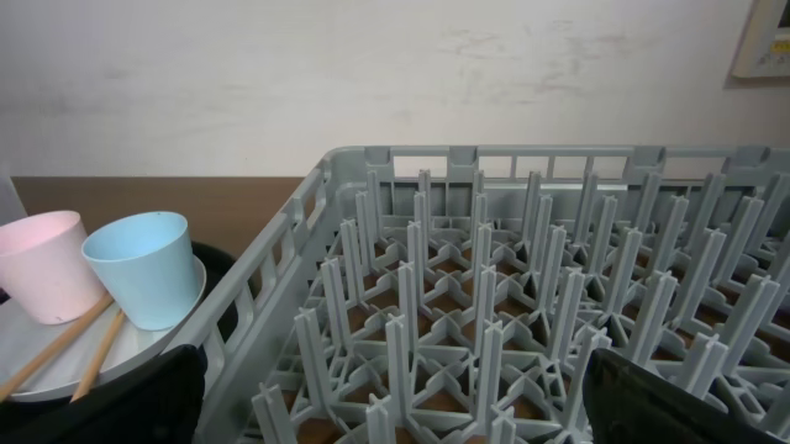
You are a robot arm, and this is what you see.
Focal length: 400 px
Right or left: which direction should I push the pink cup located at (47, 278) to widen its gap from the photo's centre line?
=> Left.
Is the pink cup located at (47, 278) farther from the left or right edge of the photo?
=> Right.
